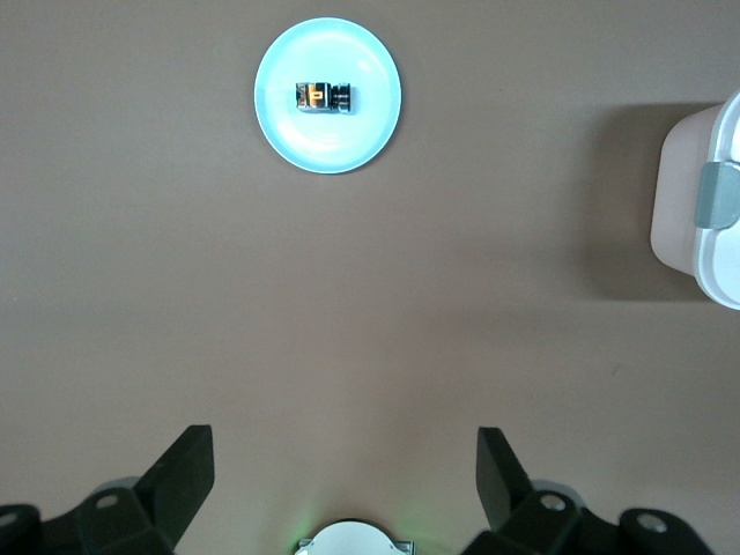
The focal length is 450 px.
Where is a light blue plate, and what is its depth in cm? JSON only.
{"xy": [332, 51], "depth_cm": 55.8}
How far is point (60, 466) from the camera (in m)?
0.71
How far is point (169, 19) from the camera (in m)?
0.56
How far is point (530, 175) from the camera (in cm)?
58.7
